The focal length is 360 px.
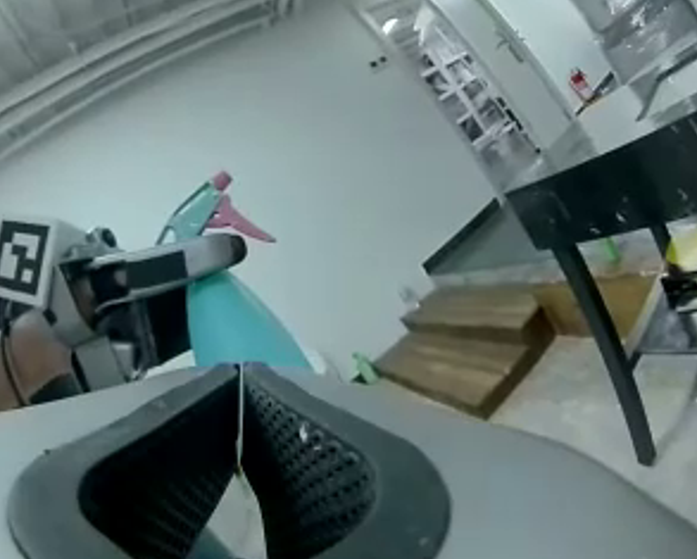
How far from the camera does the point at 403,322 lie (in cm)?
251.1

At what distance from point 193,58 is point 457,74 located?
15.919 ft

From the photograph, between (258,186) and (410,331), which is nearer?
(258,186)

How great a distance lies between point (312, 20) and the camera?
7.842ft

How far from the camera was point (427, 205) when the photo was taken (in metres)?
2.640

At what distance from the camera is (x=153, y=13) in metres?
1.742

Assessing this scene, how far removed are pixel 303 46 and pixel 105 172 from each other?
1753 millimetres

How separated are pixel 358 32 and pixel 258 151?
1397mm

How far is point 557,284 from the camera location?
1.489 meters

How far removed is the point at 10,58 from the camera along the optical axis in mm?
1219

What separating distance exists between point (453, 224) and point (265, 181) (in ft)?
4.638

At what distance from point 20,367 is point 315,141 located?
2371 mm

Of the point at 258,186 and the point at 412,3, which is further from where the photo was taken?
the point at 412,3

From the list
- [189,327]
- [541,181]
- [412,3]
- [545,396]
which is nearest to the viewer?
[189,327]

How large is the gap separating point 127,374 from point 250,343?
0.094m

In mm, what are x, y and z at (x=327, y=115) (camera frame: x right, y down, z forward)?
(-112, -1154, 2393)

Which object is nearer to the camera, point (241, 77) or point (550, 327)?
point (550, 327)

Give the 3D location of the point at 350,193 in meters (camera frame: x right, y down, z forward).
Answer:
(0.029, -0.574, 2.433)

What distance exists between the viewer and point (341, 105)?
243.6 cm

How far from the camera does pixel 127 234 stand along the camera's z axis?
1922mm

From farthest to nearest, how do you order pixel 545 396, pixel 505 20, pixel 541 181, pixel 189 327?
pixel 505 20 > pixel 545 396 > pixel 541 181 > pixel 189 327

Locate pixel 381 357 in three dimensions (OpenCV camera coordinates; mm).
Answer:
(215, 497, 2392)

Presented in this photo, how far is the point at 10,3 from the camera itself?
93.1 centimetres
